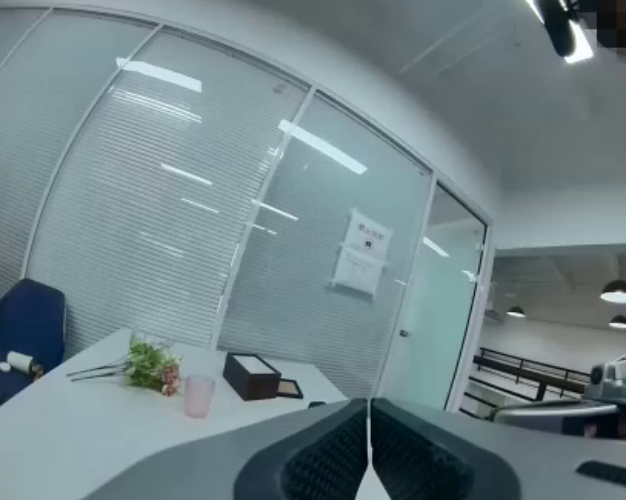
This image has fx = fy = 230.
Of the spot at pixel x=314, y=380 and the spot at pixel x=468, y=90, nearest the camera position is the spot at pixel x=314, y=380.
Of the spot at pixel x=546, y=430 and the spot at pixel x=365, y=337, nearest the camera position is the spot at pixel x=546, y=430.
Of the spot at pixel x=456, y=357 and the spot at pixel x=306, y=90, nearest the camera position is the spot at pixel x=306, y=90.
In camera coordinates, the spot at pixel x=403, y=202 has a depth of 1.58 metres.
